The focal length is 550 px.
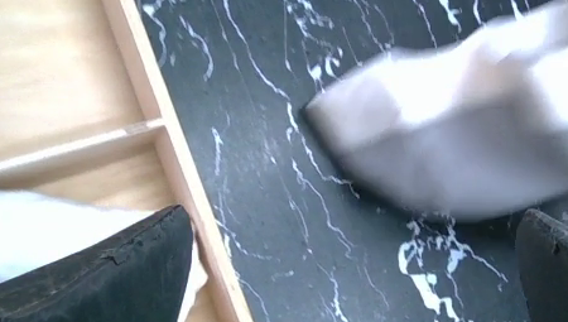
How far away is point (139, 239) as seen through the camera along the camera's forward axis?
0.120 metres

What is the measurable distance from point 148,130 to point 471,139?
0.168m

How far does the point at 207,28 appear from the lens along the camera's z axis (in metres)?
0.339

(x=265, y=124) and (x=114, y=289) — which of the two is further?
(x=265, y=124)

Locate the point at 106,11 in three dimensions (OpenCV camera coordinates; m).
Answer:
(-0.096, -0.082, 0.316)

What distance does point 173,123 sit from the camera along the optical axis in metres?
0.272

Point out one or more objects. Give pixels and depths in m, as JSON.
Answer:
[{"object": "beige-grey underwear", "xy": [518, 124], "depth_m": 0.266}, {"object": "white cloth", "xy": [25, 238], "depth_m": 0.242}]

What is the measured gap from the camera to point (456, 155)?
0.983 feet

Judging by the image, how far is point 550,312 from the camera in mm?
114

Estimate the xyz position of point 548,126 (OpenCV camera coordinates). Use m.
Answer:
(0.129, -0.017, 0.251)

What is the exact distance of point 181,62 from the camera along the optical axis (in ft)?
1.083

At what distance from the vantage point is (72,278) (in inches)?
3.87

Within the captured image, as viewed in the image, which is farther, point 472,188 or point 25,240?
point 472,188

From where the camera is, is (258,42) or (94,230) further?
(258,42)

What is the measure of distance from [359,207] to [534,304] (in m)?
0.224

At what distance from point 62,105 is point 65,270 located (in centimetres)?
21.9

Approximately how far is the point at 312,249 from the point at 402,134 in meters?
0.090

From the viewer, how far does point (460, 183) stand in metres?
0.310
